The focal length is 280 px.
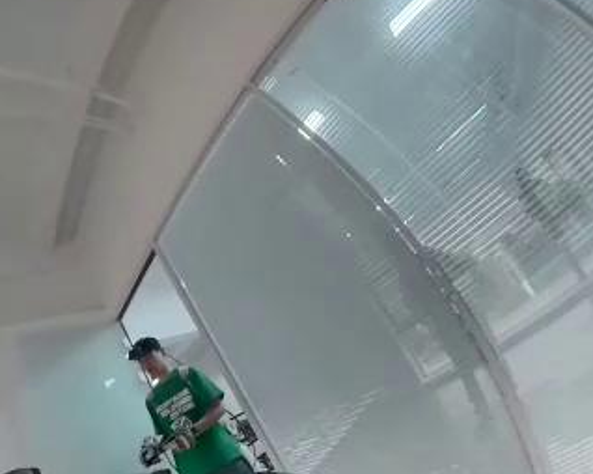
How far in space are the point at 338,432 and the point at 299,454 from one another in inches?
9.73

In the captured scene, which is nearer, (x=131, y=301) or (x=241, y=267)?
(x=241, y=267)

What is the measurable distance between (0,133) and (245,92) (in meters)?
1.473

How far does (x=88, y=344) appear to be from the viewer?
154.9 cm

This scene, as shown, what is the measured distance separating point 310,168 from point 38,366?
1999 millimetres

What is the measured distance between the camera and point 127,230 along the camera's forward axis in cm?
172.7

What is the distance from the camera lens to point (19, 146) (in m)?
1.306

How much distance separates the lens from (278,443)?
1077 mm

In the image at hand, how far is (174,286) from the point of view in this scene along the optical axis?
1444 millimetres

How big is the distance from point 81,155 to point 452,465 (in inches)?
104.28

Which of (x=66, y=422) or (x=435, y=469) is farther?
(x=66, y=422)

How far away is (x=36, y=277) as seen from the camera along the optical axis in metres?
1.628

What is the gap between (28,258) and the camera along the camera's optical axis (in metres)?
1.663

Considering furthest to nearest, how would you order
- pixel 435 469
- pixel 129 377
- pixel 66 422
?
pixel 129 377 → pixel 66 422 → pixel 435 469

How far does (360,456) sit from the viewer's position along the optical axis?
0.902 metres

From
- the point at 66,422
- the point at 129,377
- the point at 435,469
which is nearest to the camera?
the point at 435,469

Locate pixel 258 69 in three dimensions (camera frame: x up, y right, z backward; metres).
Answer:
(0.748, -0.131, -1.262)

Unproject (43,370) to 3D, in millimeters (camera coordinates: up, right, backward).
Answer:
(-779, -1633, -1206)

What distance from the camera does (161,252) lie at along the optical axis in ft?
5.030

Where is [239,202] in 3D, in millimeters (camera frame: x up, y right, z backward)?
(159, -245, -1282)

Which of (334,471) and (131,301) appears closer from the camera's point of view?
(334,471)

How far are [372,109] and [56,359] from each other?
222.4 cm

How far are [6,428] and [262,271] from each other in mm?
1804
